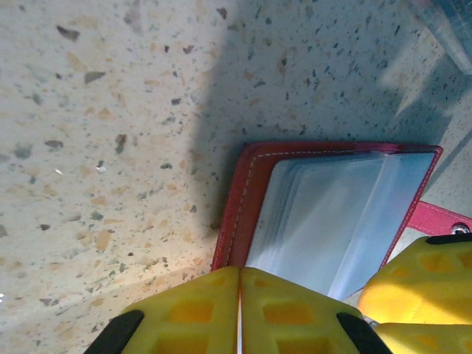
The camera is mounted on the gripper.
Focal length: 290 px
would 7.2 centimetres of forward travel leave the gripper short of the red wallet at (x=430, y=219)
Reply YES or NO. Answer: YES.
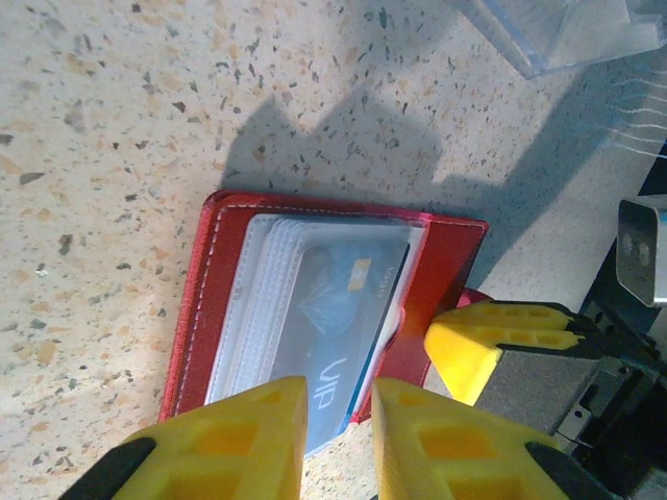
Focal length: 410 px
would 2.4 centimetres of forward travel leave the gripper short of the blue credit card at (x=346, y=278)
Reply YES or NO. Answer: YES.
